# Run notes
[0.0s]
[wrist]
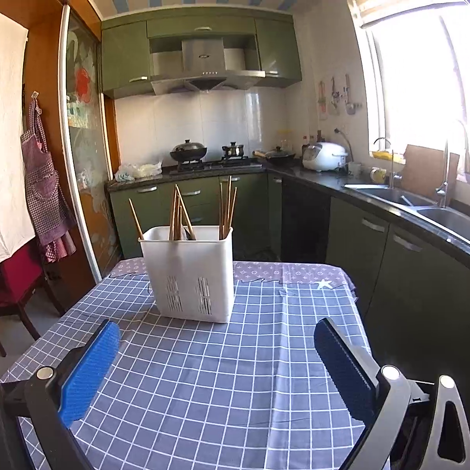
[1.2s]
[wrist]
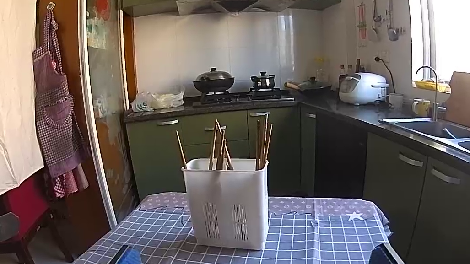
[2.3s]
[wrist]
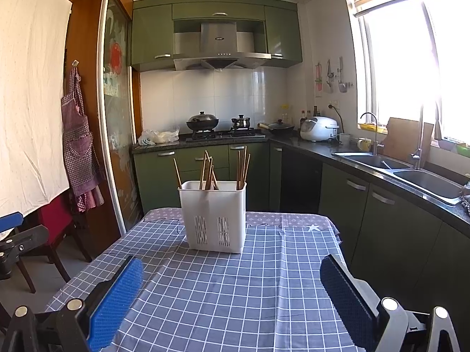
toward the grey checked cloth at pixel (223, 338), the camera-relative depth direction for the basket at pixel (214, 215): closer
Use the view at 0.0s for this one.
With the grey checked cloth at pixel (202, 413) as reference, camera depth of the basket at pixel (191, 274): farther.
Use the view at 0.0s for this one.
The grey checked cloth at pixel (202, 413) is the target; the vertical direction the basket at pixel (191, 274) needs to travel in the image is down.
